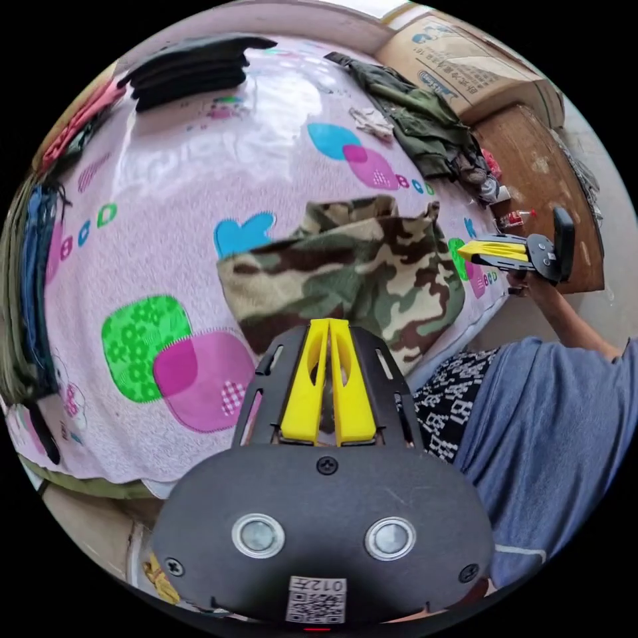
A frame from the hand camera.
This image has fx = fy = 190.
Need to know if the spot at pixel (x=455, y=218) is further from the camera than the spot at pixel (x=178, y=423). Yep.
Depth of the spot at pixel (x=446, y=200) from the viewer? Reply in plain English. It's 431 mm away.
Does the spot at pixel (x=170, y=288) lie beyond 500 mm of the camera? Nope.
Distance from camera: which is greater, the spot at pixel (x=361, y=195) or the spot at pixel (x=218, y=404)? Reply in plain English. The spot at pixel (x=361, y=195) is further away.
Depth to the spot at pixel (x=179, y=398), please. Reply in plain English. The depth is 193 mm.
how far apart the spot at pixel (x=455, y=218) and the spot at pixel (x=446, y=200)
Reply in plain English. They're about 65 mm apart.
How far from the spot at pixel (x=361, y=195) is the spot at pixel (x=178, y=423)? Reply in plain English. Approximately 478 mm.
